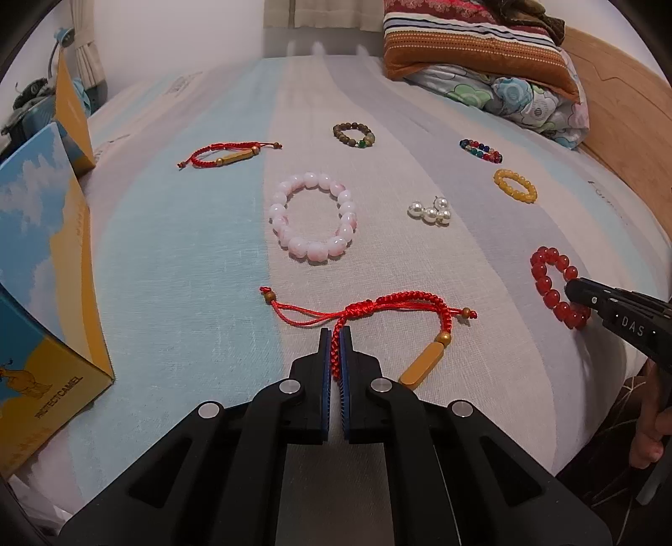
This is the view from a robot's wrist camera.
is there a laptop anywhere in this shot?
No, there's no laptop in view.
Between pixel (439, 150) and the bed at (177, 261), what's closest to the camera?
The bed at (177, 261).
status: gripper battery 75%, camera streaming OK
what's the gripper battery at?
The gripper battery is at 75%.
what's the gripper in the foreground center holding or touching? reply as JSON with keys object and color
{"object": "braided cord bracelet", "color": "red"}
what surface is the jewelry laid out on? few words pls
a bed with a striped sheet
